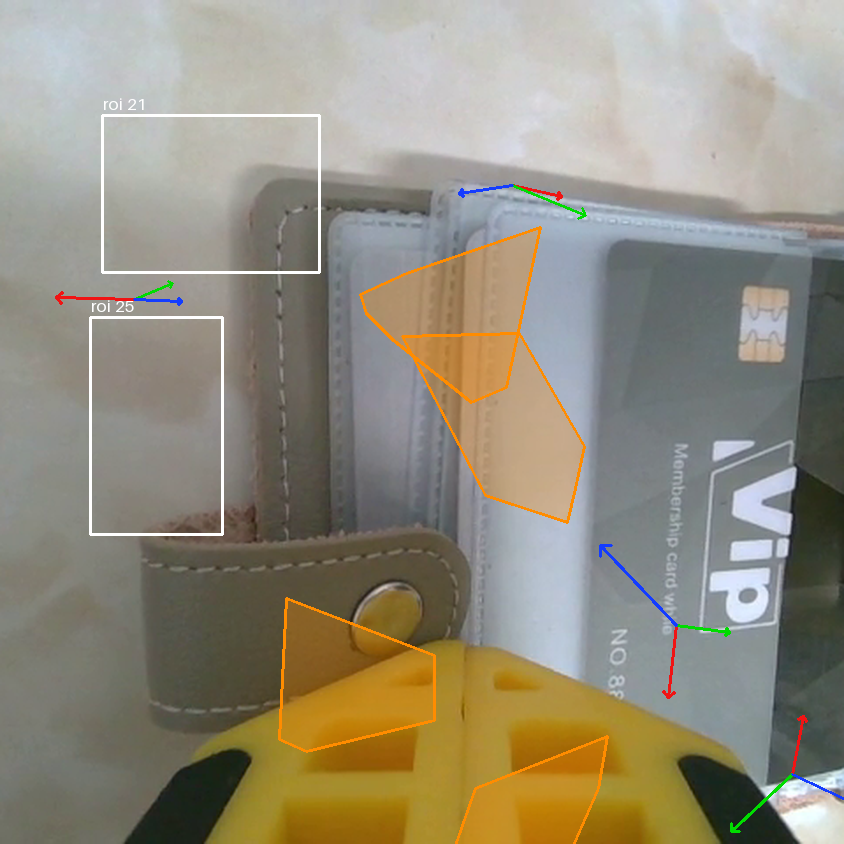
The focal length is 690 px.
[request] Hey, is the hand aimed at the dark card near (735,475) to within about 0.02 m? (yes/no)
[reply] No
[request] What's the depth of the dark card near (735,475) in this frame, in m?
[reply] 0.106
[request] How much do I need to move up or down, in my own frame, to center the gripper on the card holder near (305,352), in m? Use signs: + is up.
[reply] 0.041
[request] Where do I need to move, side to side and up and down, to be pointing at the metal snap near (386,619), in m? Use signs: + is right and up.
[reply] -0.009, 0.015
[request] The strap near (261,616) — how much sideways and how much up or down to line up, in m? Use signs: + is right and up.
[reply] -0.023, 0.019
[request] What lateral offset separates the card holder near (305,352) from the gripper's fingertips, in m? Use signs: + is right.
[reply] -0.021
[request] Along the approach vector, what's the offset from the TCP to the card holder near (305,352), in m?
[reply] 0.017
